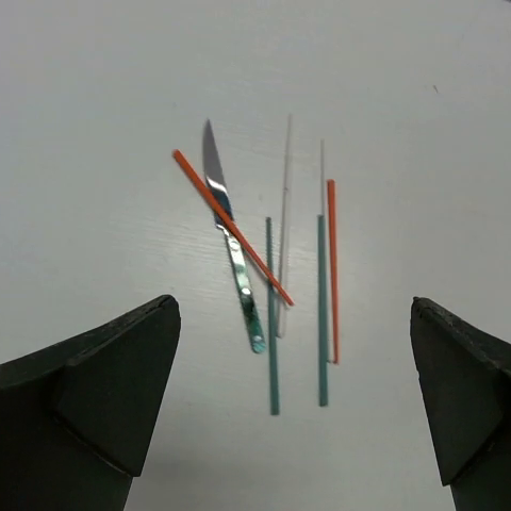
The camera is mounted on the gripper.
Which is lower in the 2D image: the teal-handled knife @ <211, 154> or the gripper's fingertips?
the gripper's fingertips
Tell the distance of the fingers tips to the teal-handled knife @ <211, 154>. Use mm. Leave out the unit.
304
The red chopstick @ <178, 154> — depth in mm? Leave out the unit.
402
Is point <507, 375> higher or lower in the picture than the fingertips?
lower
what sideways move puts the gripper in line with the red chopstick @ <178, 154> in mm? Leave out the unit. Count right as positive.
-122
